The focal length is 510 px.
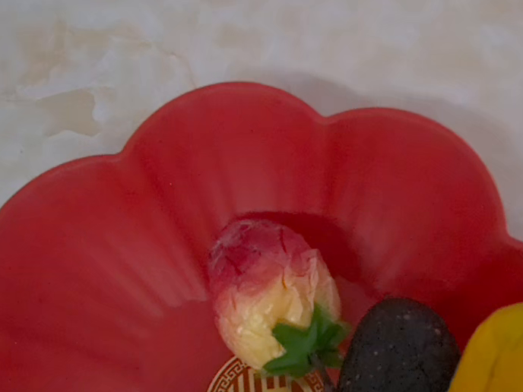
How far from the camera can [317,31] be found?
0.305 metres

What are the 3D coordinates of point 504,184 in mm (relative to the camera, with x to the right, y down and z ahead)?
(122, -5, 247)

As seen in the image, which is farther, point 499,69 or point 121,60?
point 121,60

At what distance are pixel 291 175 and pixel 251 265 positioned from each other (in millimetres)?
48

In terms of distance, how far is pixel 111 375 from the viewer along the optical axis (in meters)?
0.231

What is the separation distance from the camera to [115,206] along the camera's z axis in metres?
0.234

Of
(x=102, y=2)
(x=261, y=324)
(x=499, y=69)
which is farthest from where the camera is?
(x=102, y=2)

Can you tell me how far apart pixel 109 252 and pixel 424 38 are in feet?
0.650

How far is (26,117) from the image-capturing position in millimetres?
311

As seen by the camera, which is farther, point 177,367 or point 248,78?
point 248,78

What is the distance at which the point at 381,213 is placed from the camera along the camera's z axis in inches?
8.72

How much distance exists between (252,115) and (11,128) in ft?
0.508

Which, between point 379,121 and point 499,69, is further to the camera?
point 499,69

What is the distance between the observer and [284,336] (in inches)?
7.39

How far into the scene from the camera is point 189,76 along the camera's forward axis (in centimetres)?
30.5

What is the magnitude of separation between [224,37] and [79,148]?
0.099 m

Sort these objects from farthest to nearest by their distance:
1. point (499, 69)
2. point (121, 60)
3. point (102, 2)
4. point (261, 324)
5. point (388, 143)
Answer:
point (102, 2), point (121, 60), point (499, 69), point (388, 143), point (261, 324)

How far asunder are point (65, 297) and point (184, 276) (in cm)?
5.1

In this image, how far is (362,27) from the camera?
301mm

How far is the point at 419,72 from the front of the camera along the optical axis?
0.926 ft

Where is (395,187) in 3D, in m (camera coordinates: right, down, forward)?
(0.058, -0.002, 0.215)

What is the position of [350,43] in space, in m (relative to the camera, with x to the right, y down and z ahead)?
(0.052, -0.079, 0.298)

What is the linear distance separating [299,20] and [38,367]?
0.217m
